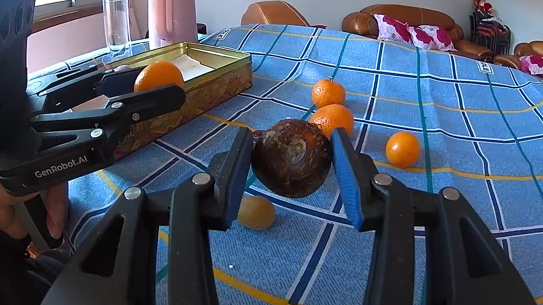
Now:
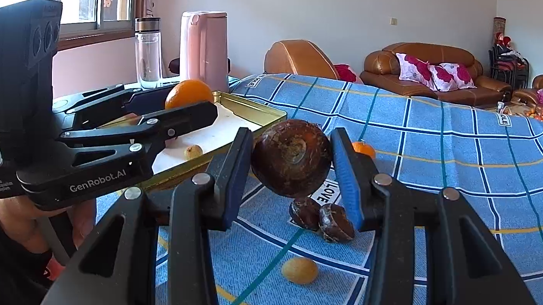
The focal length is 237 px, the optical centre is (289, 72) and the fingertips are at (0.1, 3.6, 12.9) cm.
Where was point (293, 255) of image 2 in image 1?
[248, 195]
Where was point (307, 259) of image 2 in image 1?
[261, 199]
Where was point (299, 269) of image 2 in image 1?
[251, 210]
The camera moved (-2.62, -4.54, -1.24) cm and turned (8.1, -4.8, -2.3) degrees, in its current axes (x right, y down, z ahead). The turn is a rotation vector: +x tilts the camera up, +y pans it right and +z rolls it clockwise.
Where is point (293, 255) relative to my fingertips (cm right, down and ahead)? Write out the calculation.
In image 1: (248, 195)
Lens distortion: too large to triangulate
Depth ≈ 16.9 cm
Right of the camera ≈ 0.4 cm
Down from the camera ≈ 16.8 cm
From the fingertips = (right, down, depth) - fingertips = (0.4, 16.8, 16.9) - (0.1, 3.6, 12.9) = (0.3, 13.2, 4.0) cm
Between the fingers? no
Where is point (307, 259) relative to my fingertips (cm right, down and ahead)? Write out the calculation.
In image 1: (261, 199)
Lens distortion: too large to triangulate
Depth ≈ 14.6 cm
Right of the camera ≈ 1.4 cm
Down from the camera ≈ 15.1 cm
From the fingertips = (right, down, depth) - fingertips = (1.4, 15.1, 14.6) - (0.1, 3.6, 12.9) = (1.3, 11.5, 1.7) cm
Between the fingers? no
